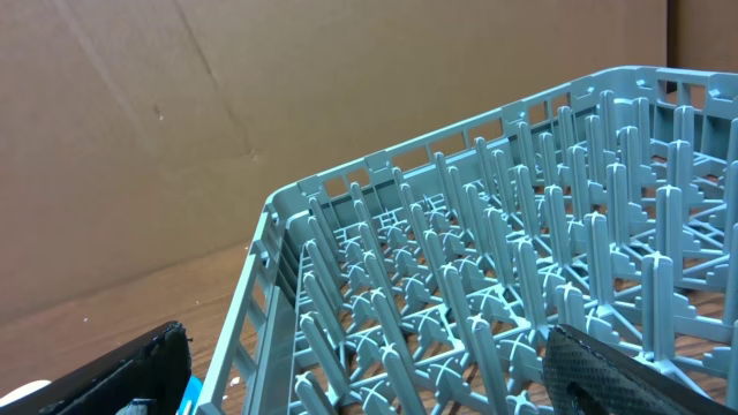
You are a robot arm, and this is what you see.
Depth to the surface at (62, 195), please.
Approximately 60.5cm.
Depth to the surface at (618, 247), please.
Approximately 32.3cm.
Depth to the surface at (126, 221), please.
Approximately 63.1cm.
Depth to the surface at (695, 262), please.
Approximately 30.5cm.
